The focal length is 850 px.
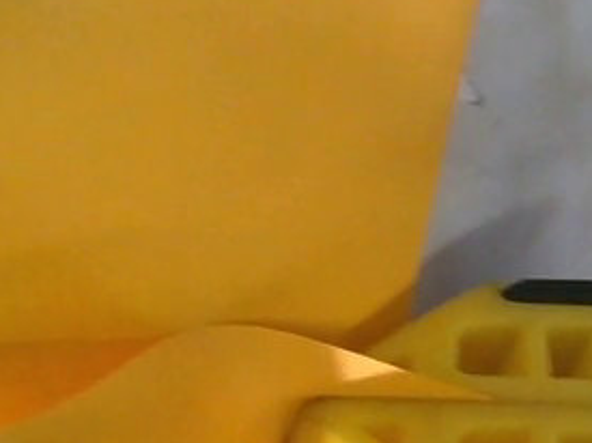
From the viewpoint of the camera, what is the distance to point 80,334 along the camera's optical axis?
9.7 centimetres

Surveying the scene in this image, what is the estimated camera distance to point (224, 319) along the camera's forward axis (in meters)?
0.112

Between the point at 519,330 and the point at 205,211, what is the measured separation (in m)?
0.052

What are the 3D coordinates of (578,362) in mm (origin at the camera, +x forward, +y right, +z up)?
(124, 43, -21)

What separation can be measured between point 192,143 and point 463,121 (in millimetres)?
56

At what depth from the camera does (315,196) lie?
11.8cm

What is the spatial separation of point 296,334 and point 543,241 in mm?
71

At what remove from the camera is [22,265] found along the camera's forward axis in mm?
90

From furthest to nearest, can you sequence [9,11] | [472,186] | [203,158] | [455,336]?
[472,186]
[455,336]
[203,158]
[9,11]

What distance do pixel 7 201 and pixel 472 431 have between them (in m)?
0.063

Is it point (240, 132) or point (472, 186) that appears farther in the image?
point (472, 186)

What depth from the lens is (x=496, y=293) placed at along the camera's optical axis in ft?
0.431

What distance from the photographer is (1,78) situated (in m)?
0.083

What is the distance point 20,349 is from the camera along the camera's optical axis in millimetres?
91

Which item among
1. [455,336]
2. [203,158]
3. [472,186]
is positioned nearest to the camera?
[203,158]

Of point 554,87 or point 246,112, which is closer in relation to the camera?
point 246,112

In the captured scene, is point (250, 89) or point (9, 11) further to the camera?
point (250, 89)

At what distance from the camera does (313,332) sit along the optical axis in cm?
12.6

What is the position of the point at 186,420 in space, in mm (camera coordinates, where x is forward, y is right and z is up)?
(105, -13, -24)

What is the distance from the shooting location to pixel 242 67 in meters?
0.103

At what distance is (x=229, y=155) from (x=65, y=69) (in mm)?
24

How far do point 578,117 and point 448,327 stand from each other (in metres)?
0.064

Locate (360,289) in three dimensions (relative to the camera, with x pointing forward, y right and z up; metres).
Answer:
(0.130, 0.010, -0.010)
